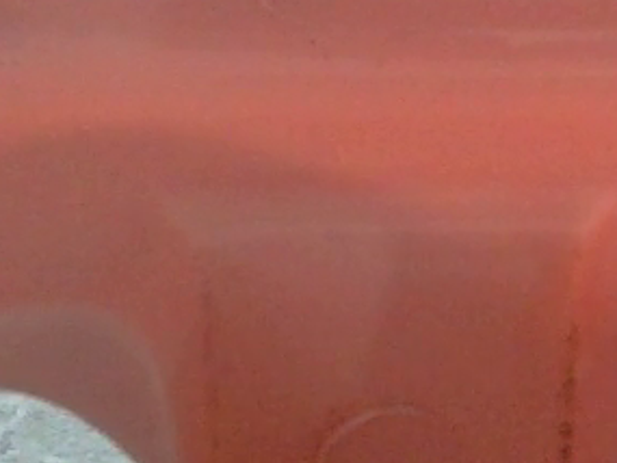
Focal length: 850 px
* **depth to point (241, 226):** 2.0 inches
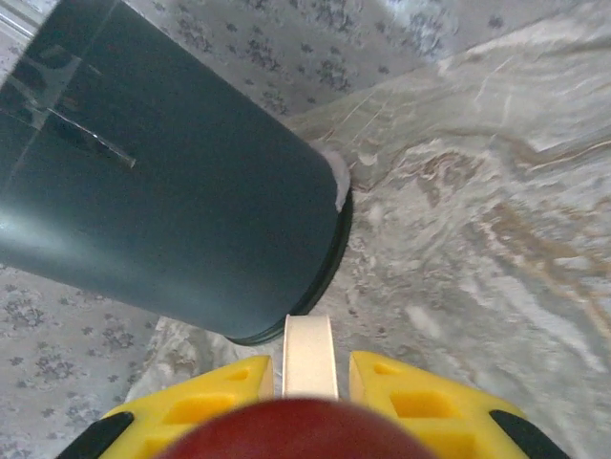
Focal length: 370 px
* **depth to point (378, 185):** 13.8 inches
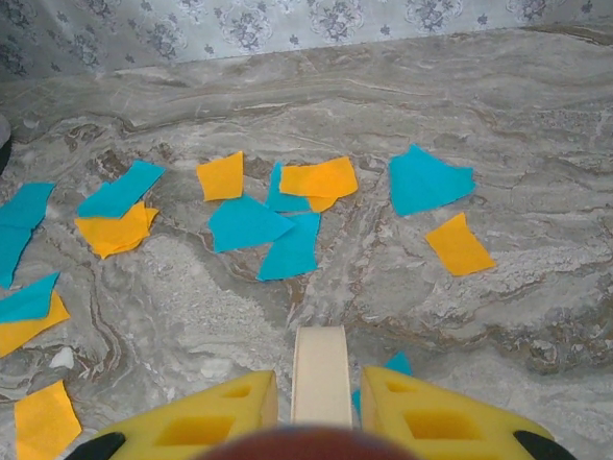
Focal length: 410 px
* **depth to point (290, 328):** 12.5 inches
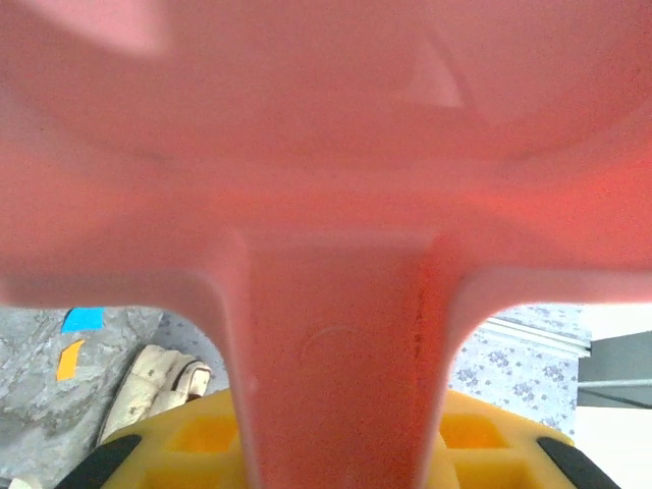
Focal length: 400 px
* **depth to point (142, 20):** 2.5 inches
